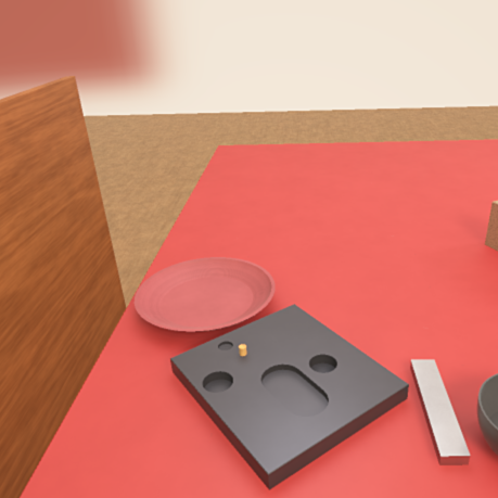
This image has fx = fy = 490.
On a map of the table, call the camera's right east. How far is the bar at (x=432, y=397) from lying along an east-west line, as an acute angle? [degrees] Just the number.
85
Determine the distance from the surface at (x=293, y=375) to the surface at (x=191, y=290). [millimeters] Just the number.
205
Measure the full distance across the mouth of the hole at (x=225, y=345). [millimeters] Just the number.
15
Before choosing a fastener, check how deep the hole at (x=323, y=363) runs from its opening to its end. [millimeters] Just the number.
11
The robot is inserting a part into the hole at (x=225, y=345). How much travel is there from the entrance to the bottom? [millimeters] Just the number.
3
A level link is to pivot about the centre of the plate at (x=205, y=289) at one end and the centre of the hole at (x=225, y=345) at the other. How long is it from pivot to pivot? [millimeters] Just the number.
110
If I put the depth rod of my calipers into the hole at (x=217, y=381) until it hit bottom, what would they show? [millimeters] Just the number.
9
